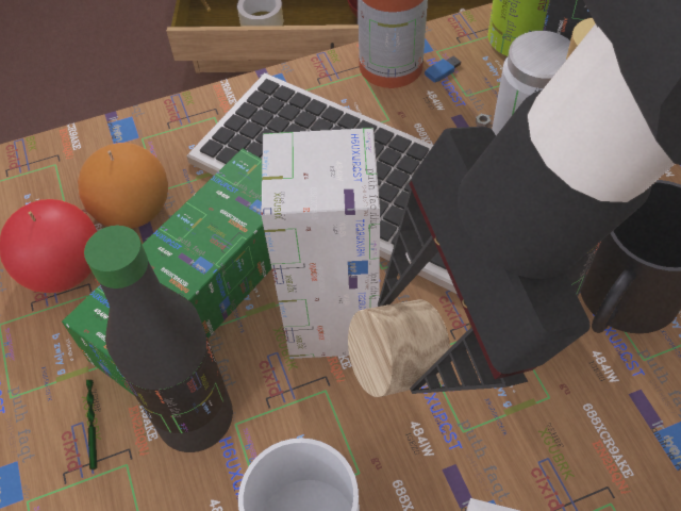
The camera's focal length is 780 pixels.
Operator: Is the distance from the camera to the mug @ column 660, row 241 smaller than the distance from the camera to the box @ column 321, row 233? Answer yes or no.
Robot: No
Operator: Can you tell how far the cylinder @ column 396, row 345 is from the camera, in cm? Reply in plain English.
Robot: From the lens, the cylinder @ column 396, row 345 is about 41.7 centimetres away.
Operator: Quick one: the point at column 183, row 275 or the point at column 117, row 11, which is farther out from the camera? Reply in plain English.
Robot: Out of the point at column 117, row 11 and the point at column 183, row 275, the one further from the camera is the point at column 117, row 11.
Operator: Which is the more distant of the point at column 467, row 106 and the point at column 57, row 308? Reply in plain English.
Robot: Between the point at column 467, row 106 and the point at column 57, row 308, the one lying at greater depth is the point at column 467, row 106.
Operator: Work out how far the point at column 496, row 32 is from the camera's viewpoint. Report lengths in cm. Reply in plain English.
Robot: Relative to the camera, the point at column 496, row 32 sits at a depth of 80.8 centimetres.
